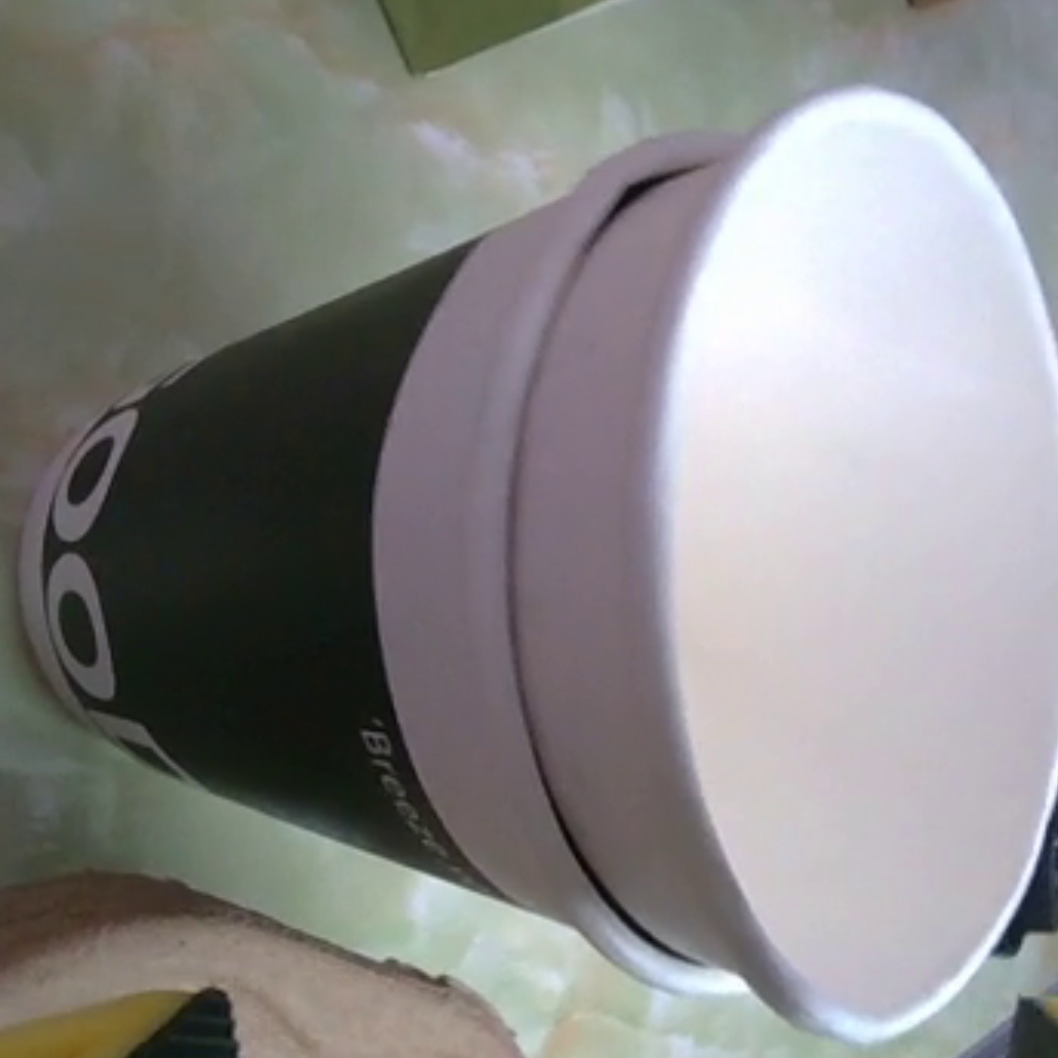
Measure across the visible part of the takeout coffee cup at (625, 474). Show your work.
True size ≈ 7.5 cm
Endpoints: (449, 877), (783, 114)
Apparent size = √((783 − 449)² + (877 − 114)²) = 833 px
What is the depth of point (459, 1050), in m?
0.157
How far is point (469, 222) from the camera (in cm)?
24.5
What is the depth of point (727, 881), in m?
0.087
